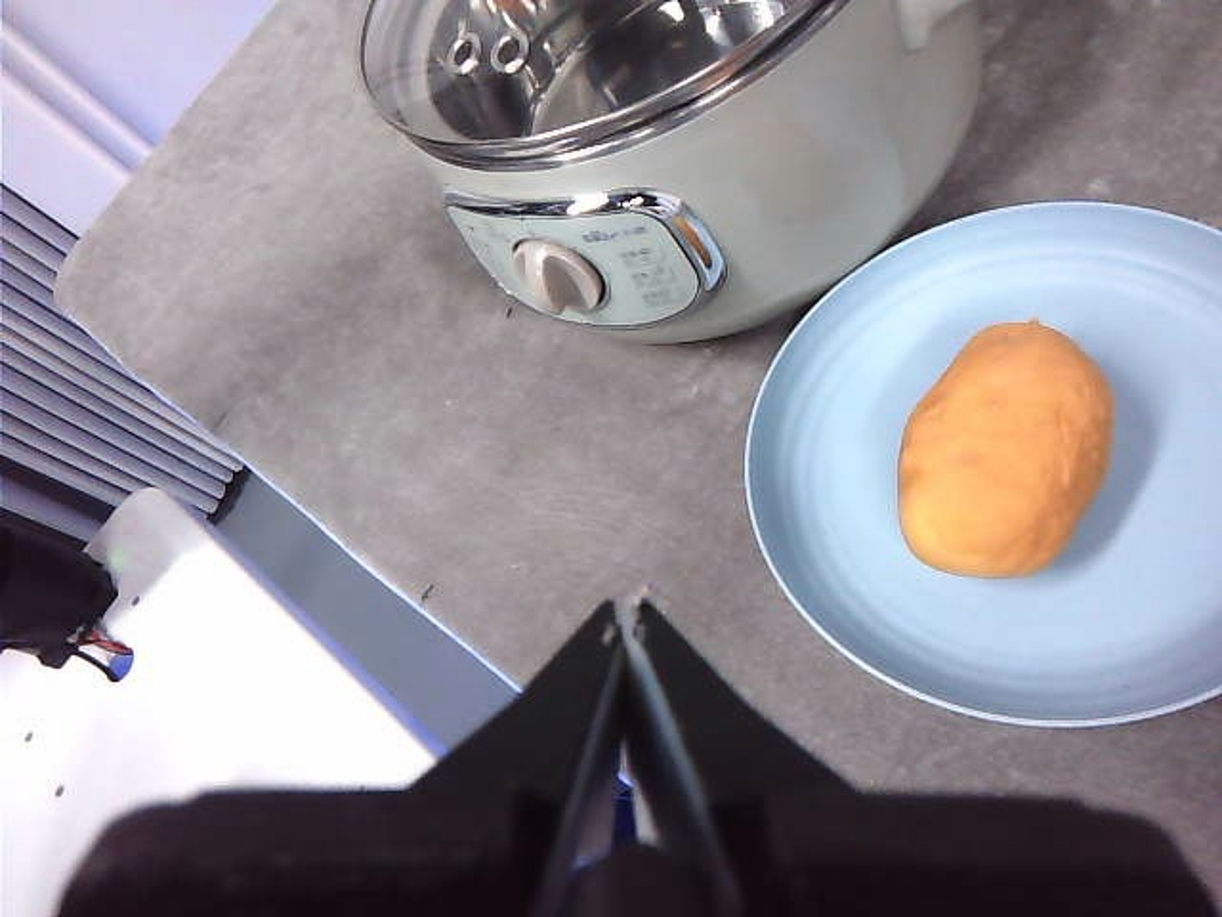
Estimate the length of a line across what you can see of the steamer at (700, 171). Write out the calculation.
Real size: about 20.6 cm
Endpoints: (434, 171), (942, 171)
Apparent size = 942 - 434 = 508 px
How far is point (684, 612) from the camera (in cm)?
35.4
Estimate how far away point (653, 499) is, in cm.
38.5
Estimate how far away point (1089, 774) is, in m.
0.27
